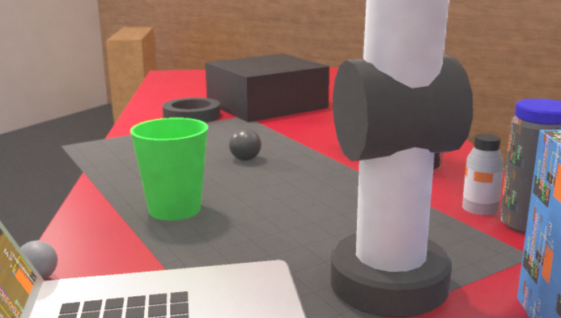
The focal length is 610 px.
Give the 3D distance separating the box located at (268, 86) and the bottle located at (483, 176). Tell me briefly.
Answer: It comes to 51.2cm.
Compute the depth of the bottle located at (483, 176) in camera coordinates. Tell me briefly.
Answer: It's about 73.4cm away.
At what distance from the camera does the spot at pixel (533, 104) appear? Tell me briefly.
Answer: Its depth is about 67.6cm.
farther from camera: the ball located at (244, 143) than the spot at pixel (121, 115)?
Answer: no
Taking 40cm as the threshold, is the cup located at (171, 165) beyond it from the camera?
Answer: yes
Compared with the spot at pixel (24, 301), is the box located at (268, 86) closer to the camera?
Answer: no
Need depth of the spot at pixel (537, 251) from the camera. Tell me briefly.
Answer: Estimated at 52.7cm.
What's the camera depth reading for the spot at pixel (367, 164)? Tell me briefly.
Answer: Around 53.7cm.
